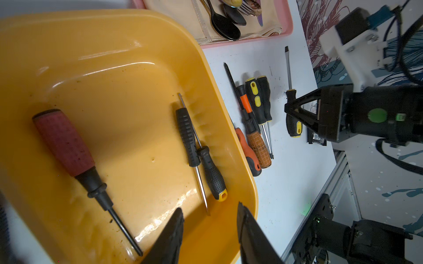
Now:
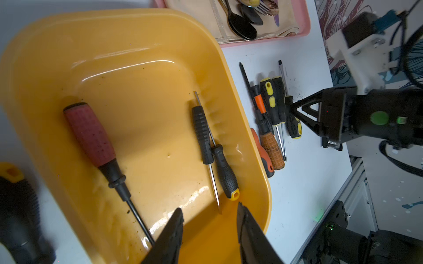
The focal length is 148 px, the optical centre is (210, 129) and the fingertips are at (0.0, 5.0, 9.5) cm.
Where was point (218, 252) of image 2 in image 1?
[208, 255]
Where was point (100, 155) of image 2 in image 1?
[77, 164]
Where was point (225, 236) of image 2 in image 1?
[214, 238]
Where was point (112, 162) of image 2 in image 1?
[90, 170]
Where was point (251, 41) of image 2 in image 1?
[234, 41]
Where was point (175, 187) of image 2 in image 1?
[161, 192]
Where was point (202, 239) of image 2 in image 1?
[191, 242]
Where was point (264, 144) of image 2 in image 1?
[250, 144]
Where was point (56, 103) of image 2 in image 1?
[23, 111]
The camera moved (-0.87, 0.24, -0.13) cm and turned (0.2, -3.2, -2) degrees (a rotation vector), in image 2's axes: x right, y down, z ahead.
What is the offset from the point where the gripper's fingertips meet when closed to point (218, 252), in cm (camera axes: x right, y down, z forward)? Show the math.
Same point in image 1: (208, 255)
Lens distortion: small
Without the rotation = (208, 255) rotated by (-0.2, 3.2, 2) degrees = (212, 256)
Shift in x = 212 - 218 = -6 px, too small to triangulate
Depth ≈ 17.4 cm
Right of the camera ≈ 1.0 cm
Down from the camera ≈ 13.6 cm
From the fingertips = (right, down, depth) - fingertips = (1.0, 13.6, 17.4) - (0.0, 5.0, 9.5) = (1.0, 8.6, 7.9) cm
Would closing now pinch that exact spot? no
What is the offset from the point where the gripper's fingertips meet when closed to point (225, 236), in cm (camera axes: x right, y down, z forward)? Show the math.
Same point in image 1: (214, 238)
Lens distortion: small
Without the rotation = (214, 238) rotated by (-0.2, 3.2, 2) degrees = (218, 239)
Shift in x = 218 - 225 = -7 px, too small to triangulate
Depth ≈ 18.6 cm
Right of the camera ≈ 1.9 cm
Down from the camera ≈ 12.6 cm
From the fingertips = (right, down, depth) - fingertips = (1.9, 12.6, 18.6) - (0.0, 5.0, 9.5) = (1.9, 7.6, 9.1) cm
Would closing now pinch that exact spot? no
